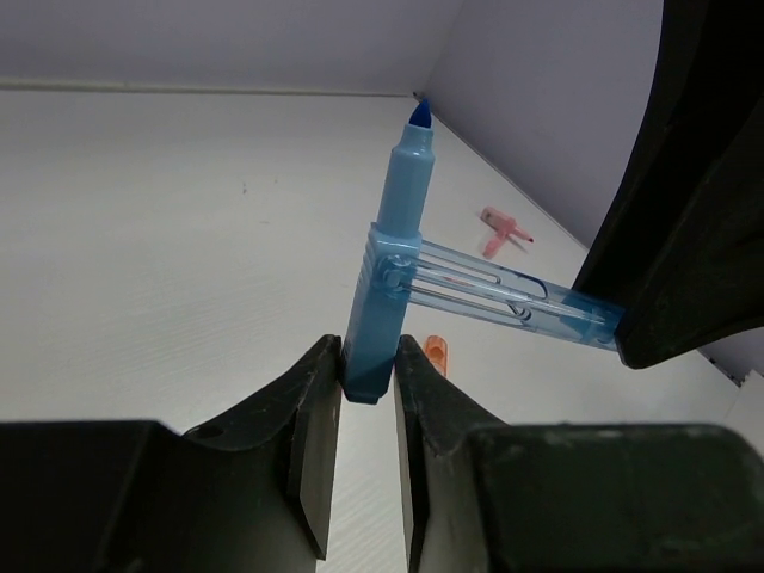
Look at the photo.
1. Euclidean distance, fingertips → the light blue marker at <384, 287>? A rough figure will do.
about 4 cm
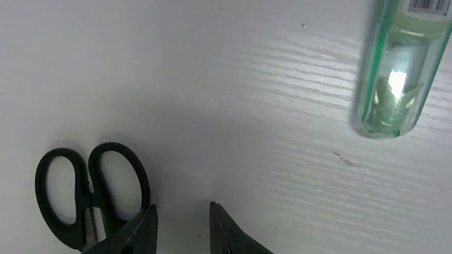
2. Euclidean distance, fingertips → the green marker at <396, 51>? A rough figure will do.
about 11 cm
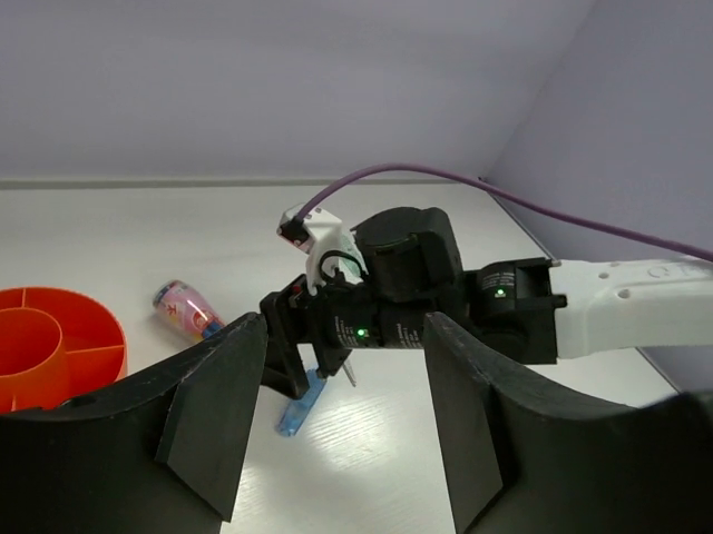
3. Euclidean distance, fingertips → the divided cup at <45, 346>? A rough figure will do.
about 32 cm
